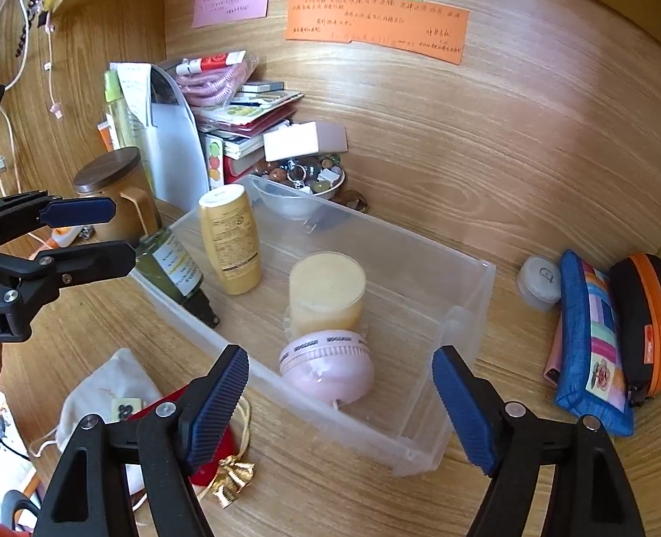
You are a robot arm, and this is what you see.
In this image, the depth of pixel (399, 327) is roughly 25.6 centimeters.
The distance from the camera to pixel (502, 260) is 32.6 centimeters.
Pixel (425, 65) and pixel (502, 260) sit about 25.0 centimeters from each other.
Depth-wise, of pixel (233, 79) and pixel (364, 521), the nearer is pixel (364, 521).
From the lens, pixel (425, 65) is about 23.6 centimeters away.
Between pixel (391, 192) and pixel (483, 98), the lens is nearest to pixel (483, 98).
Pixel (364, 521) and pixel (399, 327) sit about 16.9 centimeters from each other.
